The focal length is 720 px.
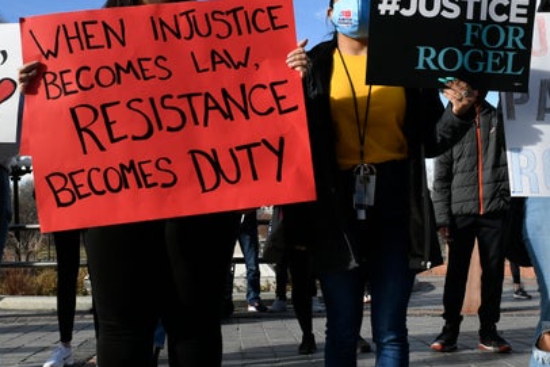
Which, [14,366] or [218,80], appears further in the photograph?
[14,366]

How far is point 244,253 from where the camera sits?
30.6 ft

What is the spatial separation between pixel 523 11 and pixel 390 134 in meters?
0.71

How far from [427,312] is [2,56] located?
7360 mm

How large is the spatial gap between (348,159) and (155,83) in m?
0.84

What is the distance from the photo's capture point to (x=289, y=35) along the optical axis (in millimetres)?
2937

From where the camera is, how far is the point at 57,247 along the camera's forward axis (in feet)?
14.9

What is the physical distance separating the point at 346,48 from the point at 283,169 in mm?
665

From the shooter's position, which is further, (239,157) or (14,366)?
(14,366)

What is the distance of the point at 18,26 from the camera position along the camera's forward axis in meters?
2.89

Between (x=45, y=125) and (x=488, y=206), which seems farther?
(x=488, y=206)

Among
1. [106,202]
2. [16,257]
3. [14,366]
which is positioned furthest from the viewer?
[16,257]

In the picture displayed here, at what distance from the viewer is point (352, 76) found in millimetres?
3032

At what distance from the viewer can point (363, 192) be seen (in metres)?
2.87

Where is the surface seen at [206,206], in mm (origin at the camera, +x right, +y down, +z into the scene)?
(-260, 87, 2742)

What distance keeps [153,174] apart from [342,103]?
829mm

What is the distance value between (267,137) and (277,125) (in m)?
0.06

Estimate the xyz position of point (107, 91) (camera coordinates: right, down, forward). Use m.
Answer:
(-0.66, -0.36, 2.85)

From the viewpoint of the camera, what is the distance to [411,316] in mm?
8686

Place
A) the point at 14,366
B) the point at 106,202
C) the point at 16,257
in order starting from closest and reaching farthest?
1. the point at 106,202
2. the point at 14,366
3. the point at 16,257

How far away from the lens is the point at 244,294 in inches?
465

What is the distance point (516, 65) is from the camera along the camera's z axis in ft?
9.38

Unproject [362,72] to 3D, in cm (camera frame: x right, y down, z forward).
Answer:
(37, -47, 304)
